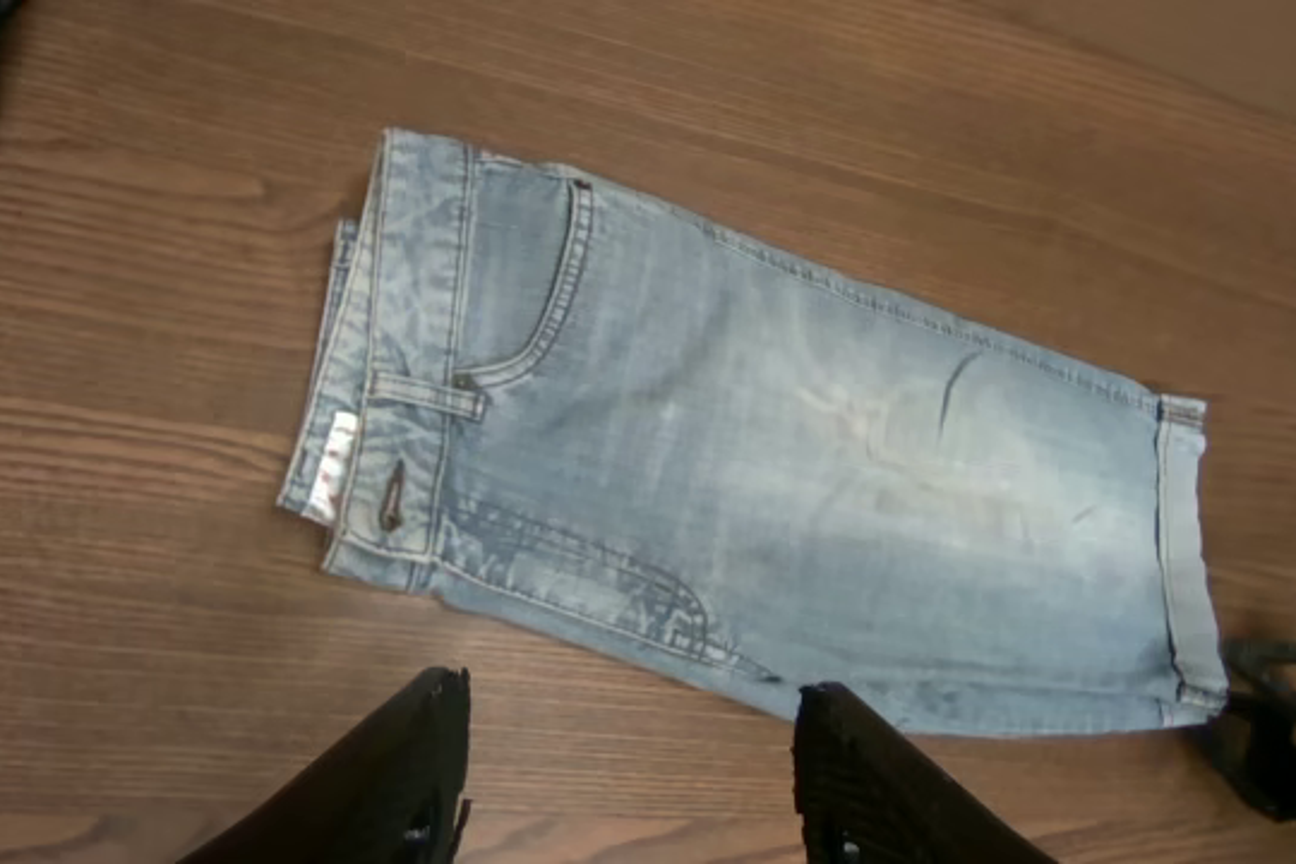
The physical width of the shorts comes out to 23.3 centimeters.
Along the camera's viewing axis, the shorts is 38.1 centimeters out.
